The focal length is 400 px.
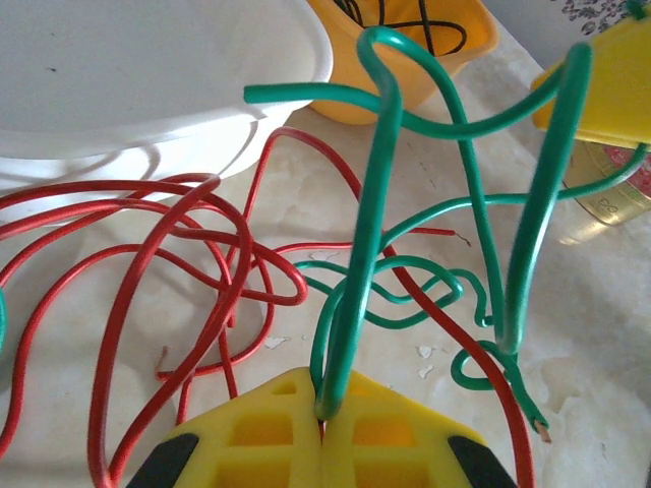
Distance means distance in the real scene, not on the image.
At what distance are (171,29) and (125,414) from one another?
7.91 inches

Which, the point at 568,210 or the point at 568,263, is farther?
the point at 568,210

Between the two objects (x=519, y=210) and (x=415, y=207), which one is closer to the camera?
(x=415, y=207)

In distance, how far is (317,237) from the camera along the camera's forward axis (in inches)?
8.16

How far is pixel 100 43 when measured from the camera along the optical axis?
19.9 cm

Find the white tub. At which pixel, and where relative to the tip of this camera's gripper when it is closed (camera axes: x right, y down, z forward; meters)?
(153, 81), offset (-0.085, -0.119, 0.109)

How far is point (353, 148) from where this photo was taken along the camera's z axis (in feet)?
0.83

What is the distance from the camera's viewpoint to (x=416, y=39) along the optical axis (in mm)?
320

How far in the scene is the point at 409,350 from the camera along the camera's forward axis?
0.654ft

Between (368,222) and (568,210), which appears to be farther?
(568,210)

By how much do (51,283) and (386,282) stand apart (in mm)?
150

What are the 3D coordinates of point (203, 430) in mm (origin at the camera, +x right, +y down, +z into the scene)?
(-19, 30, 66)

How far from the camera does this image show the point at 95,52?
19.5cm

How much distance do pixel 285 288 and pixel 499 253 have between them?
0.16m

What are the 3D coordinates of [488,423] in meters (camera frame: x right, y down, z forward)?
(0.085, 0.089, 0.200)

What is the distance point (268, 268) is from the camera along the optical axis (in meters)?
0.19

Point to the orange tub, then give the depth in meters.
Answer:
(478, 36), 0.280 meters

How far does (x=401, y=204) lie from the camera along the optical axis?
0.25 metres

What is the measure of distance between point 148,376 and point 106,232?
0.06 metres

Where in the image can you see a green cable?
(378, 203)

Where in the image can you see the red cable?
[209,254]
